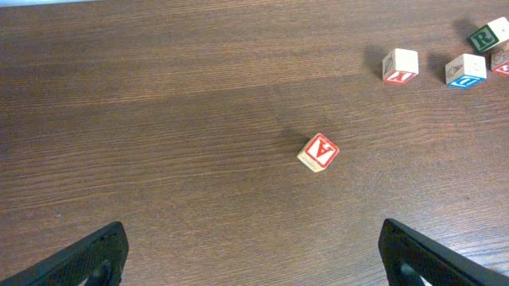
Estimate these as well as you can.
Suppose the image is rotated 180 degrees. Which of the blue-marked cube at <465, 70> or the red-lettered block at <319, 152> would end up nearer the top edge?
the red-lettered block
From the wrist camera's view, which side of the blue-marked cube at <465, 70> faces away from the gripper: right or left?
right
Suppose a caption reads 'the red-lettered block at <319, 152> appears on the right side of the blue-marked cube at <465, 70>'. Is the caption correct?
no
